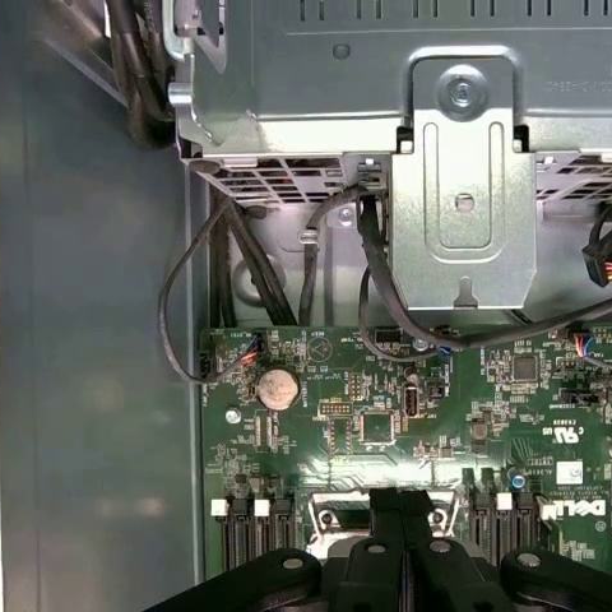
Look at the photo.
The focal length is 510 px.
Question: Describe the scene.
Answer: The photo looks down into an open computer case with a green circuit board and a metal cage above it. Dark cables run across the board and along the case. A black gripper reaches in from the bottom edge.

Question: The coin battery near (276, 386) width?
Answer: 2.1 cm

Question: In terms of distance to the camera, which is greater: the metal drive cage near (464, 165) or the coin battery near (276, 386)?
Answer: the coin battery

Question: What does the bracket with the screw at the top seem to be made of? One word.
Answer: Metal

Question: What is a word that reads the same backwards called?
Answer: A palindrome

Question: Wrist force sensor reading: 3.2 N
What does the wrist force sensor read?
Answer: The wrist force sensor reads 3.2 N.

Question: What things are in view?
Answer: Circuit board, coin battery, cables, metal cage, memory slots, black gripper

